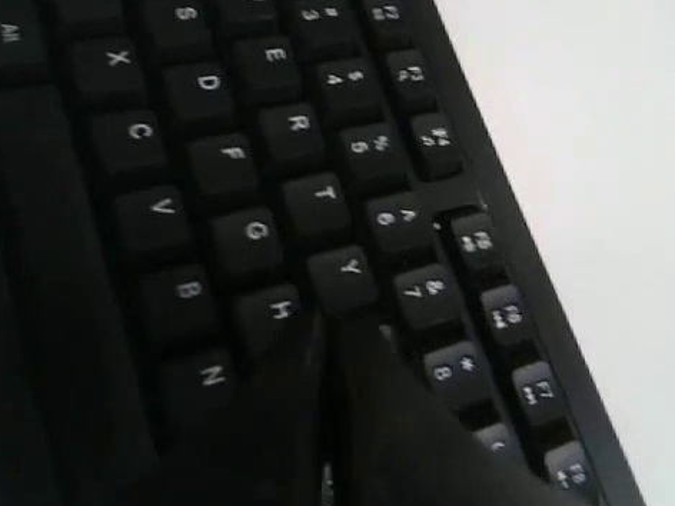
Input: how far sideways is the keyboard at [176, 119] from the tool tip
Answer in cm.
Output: left 3.5
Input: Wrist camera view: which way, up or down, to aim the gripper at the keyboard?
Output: up
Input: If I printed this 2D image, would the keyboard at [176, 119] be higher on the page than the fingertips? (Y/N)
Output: Y
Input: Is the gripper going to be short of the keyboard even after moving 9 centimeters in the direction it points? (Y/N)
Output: N
